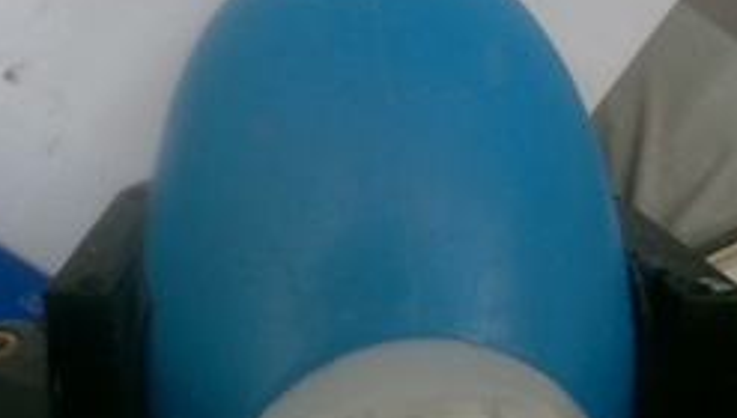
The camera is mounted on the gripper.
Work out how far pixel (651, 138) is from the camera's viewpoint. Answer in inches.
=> About 18.9 inches.
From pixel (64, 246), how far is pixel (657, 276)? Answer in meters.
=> Around 0.322 meters.
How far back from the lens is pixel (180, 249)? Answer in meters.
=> Close to 0.077 meters.
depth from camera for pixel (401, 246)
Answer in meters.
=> Pixel (401, 246) sits about 0.073 meters away.
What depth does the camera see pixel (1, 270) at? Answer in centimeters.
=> It's roughly 31.7 centimeters from the lens.
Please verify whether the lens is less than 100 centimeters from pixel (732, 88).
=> Yes
